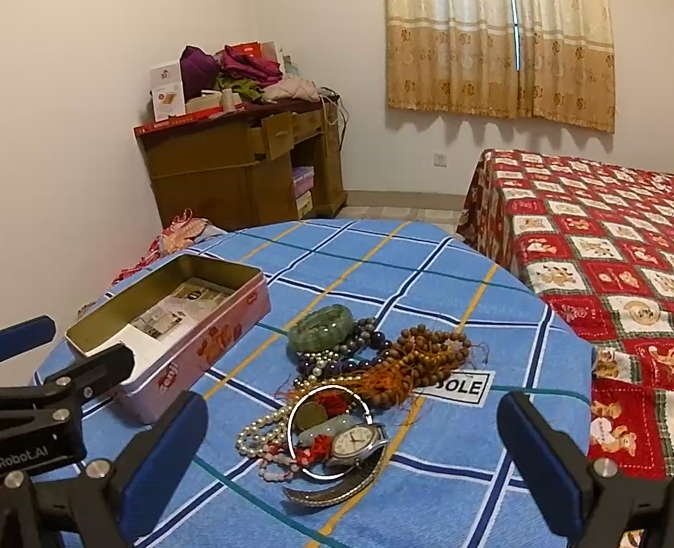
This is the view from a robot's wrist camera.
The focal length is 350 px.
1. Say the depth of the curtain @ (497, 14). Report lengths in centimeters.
Around 148.0 centimeters.
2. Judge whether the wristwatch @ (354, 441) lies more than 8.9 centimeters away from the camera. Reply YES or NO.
YES.
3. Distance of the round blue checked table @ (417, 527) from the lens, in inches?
Around 6.0 inches.
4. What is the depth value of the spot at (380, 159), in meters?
Around 2.253 meters.
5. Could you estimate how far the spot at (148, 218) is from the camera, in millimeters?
Around 1427 millimeters.
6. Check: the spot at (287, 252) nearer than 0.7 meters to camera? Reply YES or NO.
YES.
